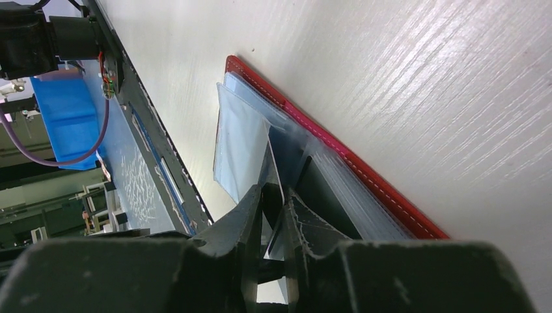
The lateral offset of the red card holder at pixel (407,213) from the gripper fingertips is 5.2 centimeters right.
